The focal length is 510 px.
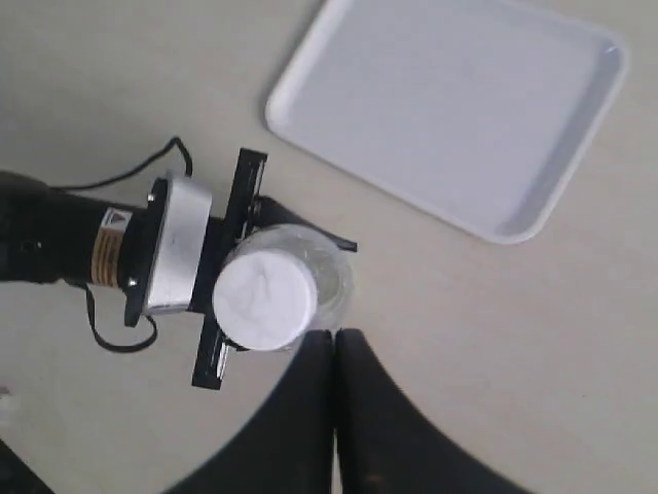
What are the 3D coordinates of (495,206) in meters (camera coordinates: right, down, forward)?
(0.134, -0.017, 0.407)

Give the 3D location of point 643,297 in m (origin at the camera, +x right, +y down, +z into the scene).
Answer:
(0.224, 0.050, 0.364)

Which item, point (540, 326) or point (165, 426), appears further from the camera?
point (165, 426)

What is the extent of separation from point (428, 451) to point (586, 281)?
1.161 feet

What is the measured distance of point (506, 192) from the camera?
0.408 metres

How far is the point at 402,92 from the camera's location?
17.81 inches

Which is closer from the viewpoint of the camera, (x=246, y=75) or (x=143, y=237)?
(x=143, y=237)

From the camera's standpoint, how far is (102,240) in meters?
0.312

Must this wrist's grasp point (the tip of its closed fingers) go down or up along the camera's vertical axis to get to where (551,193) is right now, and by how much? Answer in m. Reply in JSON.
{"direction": "up", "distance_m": 0.060}

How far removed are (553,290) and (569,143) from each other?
117 millimetres

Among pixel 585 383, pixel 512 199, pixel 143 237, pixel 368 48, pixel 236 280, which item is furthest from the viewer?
pixel 368 48

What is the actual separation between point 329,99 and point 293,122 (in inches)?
1.57

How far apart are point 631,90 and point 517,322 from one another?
0.205 m

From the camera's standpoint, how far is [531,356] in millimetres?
375

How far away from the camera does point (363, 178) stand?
0.439 m

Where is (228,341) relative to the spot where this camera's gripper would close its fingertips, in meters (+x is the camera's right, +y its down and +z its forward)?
(-0.068, 0.042, 0.220)

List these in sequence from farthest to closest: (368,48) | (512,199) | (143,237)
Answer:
(368,48) → (512,199) → (143,237)

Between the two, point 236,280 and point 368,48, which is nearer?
point 236,280

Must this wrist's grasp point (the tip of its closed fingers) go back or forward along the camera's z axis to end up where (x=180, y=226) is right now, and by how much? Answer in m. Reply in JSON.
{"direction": "forward", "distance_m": 0.139}

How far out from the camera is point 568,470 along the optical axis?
13.89 inches

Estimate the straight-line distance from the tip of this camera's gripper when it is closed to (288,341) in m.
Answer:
0.075

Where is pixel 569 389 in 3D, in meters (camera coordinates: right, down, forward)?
(0.172, 0.115, 0.364)

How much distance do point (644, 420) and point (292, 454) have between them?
14.45 inches

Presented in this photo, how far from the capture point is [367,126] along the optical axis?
45.3 cm

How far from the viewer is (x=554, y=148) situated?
15.99 inches

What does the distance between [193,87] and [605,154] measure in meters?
0.378

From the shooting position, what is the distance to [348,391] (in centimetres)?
9.0
